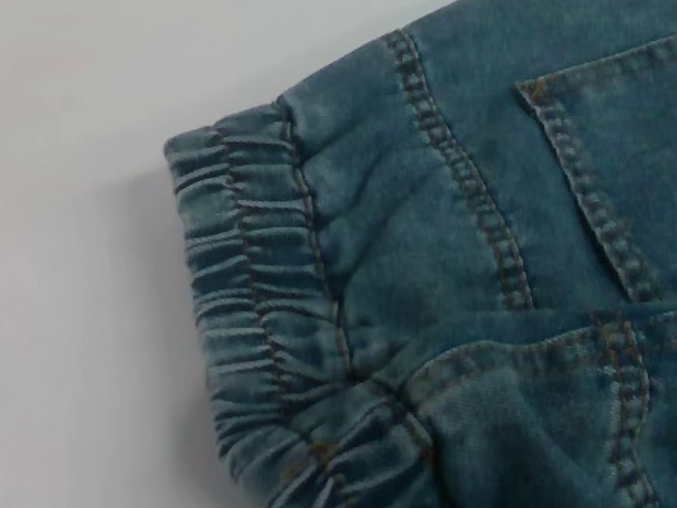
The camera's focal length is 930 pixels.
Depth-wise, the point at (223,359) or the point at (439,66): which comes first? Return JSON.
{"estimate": "point at (223,359)"}
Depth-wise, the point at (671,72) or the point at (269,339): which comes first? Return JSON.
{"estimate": "point at (269,339)"}
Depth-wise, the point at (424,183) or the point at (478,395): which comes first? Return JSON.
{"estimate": "point at (478,395)"}
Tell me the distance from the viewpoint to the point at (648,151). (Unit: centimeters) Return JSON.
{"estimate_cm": 33.1}
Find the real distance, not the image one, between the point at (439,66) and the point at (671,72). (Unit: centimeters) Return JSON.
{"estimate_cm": 8.8}
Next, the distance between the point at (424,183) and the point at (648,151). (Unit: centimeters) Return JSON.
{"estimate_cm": 8.3}
